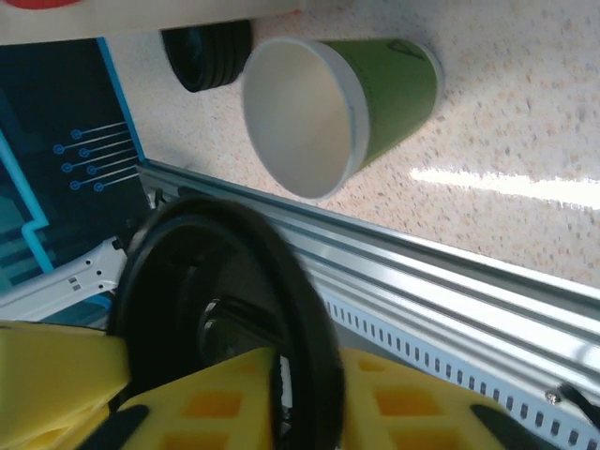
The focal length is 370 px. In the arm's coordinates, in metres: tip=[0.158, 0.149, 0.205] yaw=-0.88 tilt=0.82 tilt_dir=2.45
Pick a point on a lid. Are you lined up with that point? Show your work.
Lid: pixel (188, 281)
Spot straight below the gripper: (558, 150)
Error right in the picture ≈ -0.058 m
Error up in the picture ≈ -0.007 m
Picture right, in the arm's axes = (cos(yaw), sin(yaw)) = (cos(-0.88), sin(-0.88)) = (0.637, -0.771)
Picture up, in the arm's axes = (-sin(yaw), cos(yaw)) = (0.771, 0.637)
Move = error right × picture right + error up × picture up = -0.058 × (0.637, -0.771) + (-0.007) × (0.771, 0.637) = (-0.042, 0.040) m
New position = tip + move = (0.158, 0.149) + (-0.042, 0.040) = (0.116, 0.189) m
Length of the move = √((-0.042)² + 0.040²) = 0.058 m
Lined up (within 0.02 m)? 0.058 ≥ 0.02, so no
